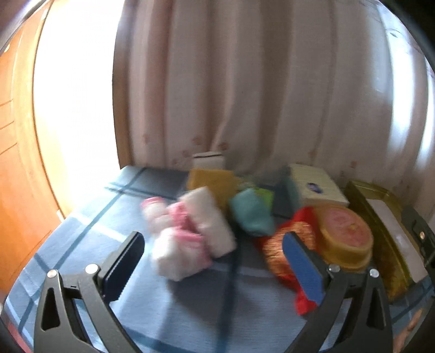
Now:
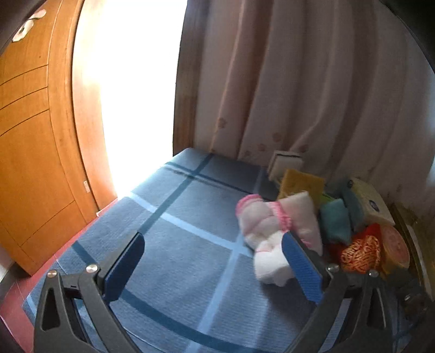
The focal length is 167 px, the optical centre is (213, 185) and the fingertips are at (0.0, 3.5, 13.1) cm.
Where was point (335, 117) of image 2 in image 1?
[249, 107]
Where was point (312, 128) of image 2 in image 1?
[225, 123]
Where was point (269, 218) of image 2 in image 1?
[161, 217]
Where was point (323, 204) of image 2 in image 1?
[232, 197]
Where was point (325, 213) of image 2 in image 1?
[235, 205]
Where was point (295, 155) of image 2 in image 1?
[215, 155]
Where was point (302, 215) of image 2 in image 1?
[199, 210]
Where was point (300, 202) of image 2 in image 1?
[193, 198]
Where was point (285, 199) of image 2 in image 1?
[184, 197]
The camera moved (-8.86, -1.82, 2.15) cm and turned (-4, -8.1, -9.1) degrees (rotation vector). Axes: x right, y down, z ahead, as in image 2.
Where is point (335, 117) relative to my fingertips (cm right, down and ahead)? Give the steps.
In image 1: (249, 107)
Lens distortion: too large to triangulate
Depth ≈ 20.6 cm
Right of the camera ≈ 20.4 cm
Down from the camera ≈ -11.5 cm
From the fingertips = (right, down, depth) − fingertips = (20.4, -11.5, 20.6) − (0.0, 3.5, 13.1) = (20.4, -15.0, 7.5) cm
Would closing now pinch that exact spot? no
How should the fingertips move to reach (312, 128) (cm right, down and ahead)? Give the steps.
In image 1: (225, 123)
Lens distortion: too large to triangulate
Depth ≈ 22.4 cm
Right of the camera ≈ 16.2 cm
Down from the camera ≈ -9.4 cm
From the fingertips = (right, down, depth) − fingertips = (16.2, -9.4, 22.4) − (0.0, 3.5, 13.1) = (16.2, -12.9, 9.3) cm
Would closing now pinch that exact spot? no
